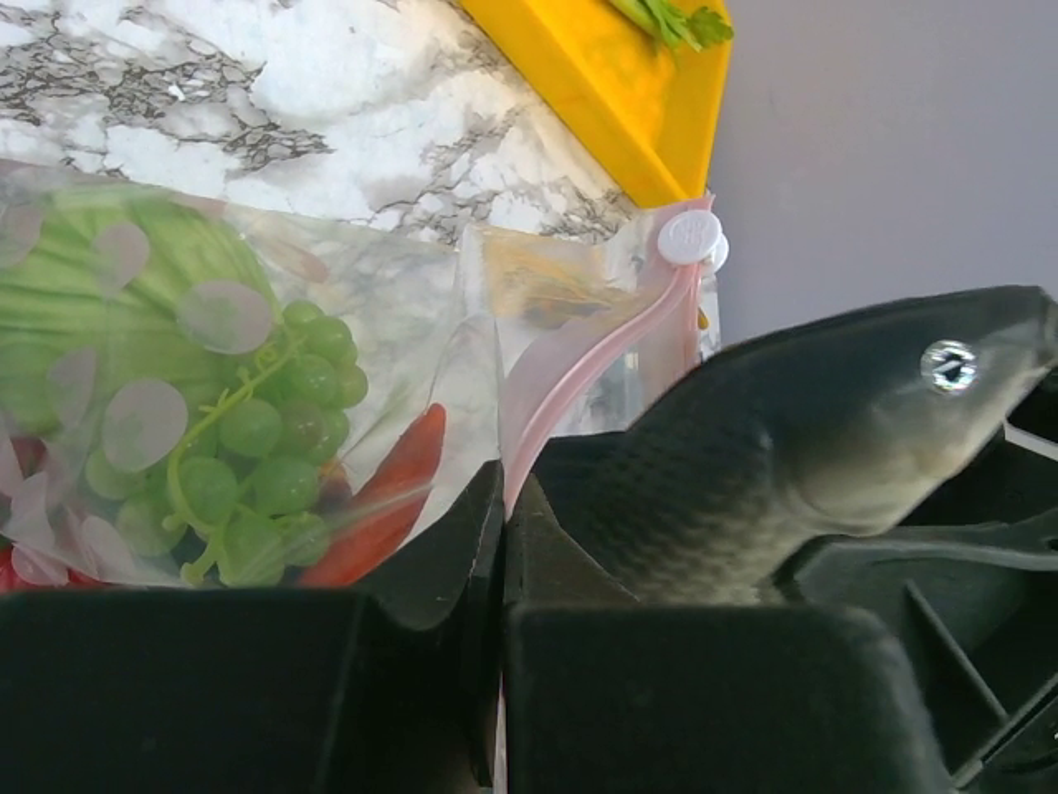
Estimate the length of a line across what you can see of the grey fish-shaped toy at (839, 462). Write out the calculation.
Real size ≈ 4.6 cm
Edges: (765, 337), (881, 532)
Apparent size = √((881 - 765)² + (532 - 337)²) = 227 px
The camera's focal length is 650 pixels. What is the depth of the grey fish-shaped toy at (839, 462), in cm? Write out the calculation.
Depth = focal length · real size / apparent size = 650 · 4.6 / 227 = 13.2 cm
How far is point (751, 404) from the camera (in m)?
0.13
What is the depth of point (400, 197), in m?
0.44
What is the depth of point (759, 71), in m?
0.78
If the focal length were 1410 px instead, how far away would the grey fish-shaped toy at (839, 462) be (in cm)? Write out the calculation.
Depth = focal length · real size / apparent size = 1410 · 4.6 / 227 = 28.6 cm
